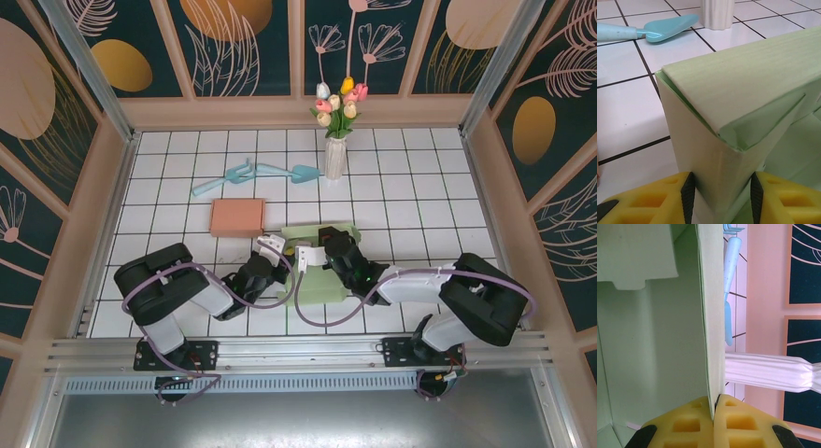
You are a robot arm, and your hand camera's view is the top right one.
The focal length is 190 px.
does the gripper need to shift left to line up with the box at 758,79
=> nope
